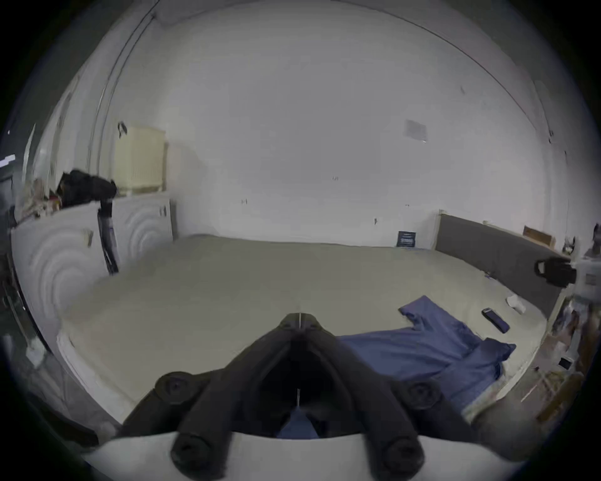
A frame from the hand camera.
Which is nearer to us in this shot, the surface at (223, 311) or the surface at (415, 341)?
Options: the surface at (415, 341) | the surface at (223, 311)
the surface at (415, 341)
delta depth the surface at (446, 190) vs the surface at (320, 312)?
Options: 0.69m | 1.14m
0.69m
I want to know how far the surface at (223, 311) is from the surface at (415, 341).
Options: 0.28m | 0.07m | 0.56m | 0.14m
0.56m
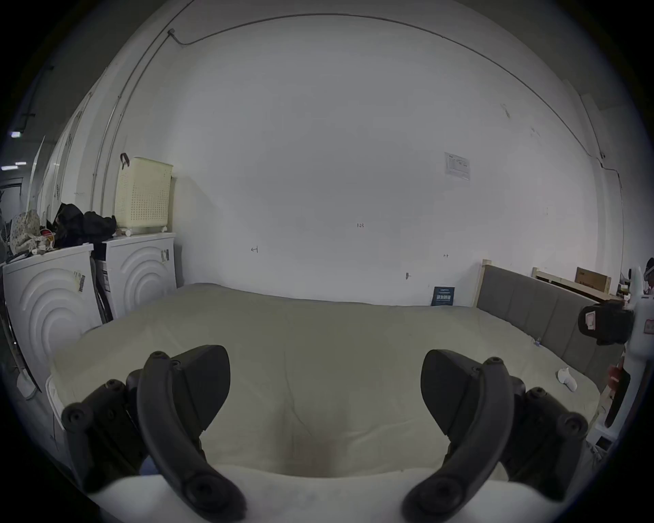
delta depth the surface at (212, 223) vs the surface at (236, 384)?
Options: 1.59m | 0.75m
0.75m
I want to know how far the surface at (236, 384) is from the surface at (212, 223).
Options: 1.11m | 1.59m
1.11m
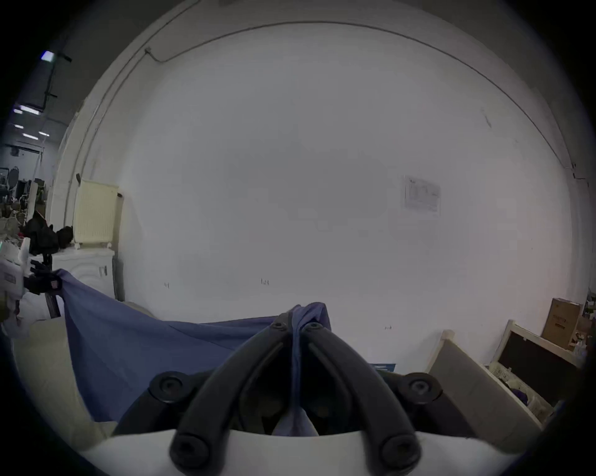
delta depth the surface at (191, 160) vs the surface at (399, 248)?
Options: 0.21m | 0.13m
0.13m
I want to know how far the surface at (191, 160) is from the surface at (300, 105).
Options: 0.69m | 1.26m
0.69m
